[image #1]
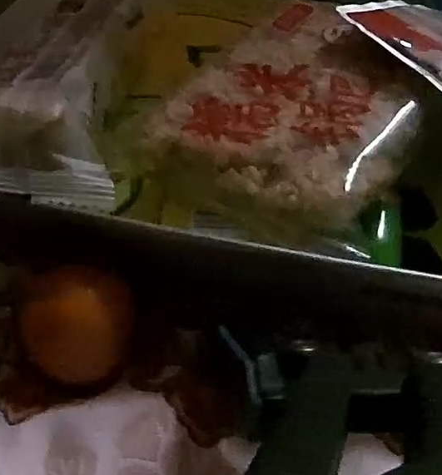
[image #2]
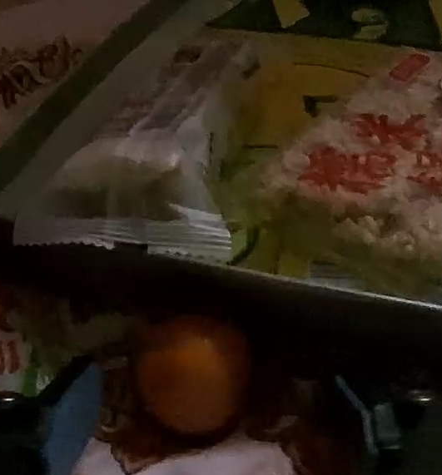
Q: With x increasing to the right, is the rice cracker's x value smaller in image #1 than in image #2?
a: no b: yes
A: b
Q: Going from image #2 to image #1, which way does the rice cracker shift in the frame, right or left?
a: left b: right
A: a
